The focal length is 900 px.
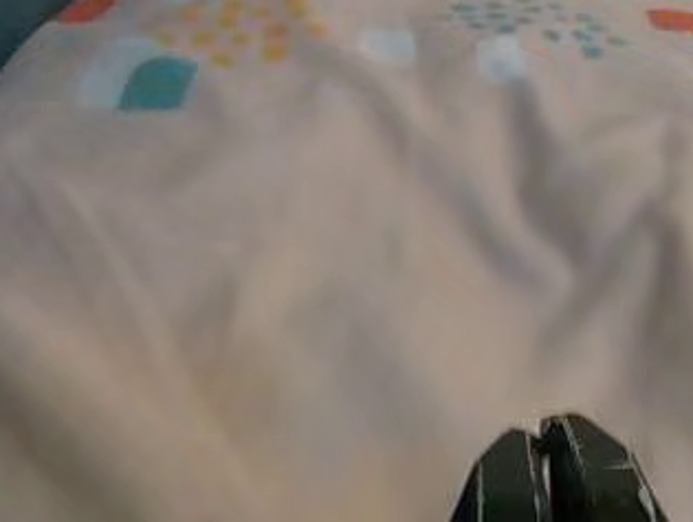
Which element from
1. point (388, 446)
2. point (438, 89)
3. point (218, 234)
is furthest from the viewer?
point (438, 89)

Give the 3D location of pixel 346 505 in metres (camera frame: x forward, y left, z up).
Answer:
(0.164, 0.000, -0.045)

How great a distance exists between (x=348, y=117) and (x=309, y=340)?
78 mm

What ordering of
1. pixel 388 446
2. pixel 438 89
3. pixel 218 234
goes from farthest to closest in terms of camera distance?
1. pixel 438 89
2. pixel 218 234
3. pixel 388 446

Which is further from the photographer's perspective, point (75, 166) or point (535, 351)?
point (75, 166)

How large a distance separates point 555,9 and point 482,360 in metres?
0.17

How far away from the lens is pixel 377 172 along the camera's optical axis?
0.23 metres

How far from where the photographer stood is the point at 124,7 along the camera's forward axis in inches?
12.36

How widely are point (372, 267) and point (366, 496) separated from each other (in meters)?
0.06

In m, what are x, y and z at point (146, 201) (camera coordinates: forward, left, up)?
(0.221, 0.045, 0.013)

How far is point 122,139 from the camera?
0.788 ft

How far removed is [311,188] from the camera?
22.5 cm

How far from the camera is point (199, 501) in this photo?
0.17m

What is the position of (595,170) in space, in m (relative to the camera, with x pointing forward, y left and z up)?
(0.228, -0.063, 0.023)

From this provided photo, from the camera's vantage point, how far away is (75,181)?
0.23 m

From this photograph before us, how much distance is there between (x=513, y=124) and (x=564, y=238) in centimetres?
4.5

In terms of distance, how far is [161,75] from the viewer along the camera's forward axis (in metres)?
0.26

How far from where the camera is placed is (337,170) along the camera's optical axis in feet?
0.76

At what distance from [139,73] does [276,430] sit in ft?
0.42

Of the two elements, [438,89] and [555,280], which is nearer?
[555,280]

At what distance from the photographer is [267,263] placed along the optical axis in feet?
0.67

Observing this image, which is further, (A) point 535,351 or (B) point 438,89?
(B) point 438,89

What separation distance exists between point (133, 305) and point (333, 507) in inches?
2.48
